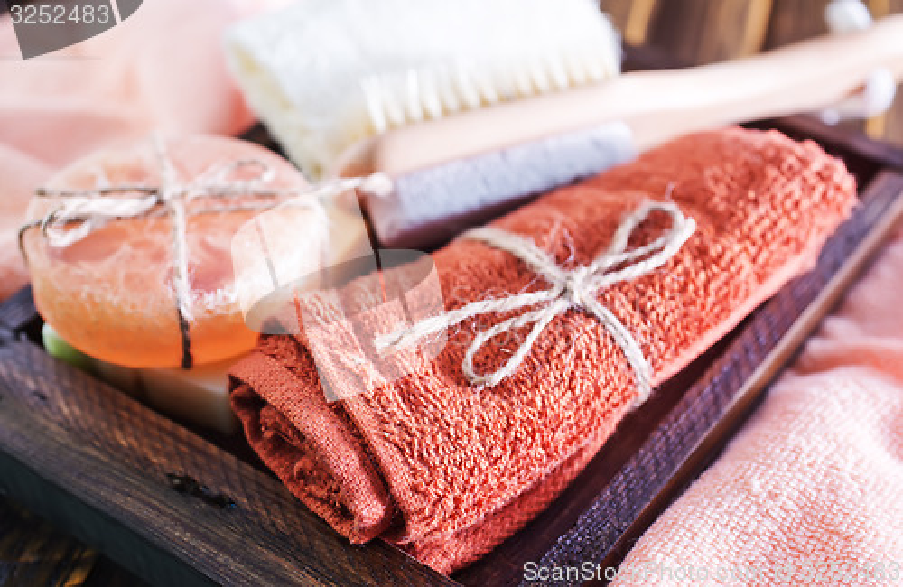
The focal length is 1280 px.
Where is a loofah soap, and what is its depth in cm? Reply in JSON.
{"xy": [156, 246], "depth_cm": 34.4}
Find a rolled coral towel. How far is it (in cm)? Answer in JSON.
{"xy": [567, 372], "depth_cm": 31.6}
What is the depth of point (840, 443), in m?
0.33
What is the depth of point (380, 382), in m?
0.30
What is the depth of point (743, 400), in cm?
36.2
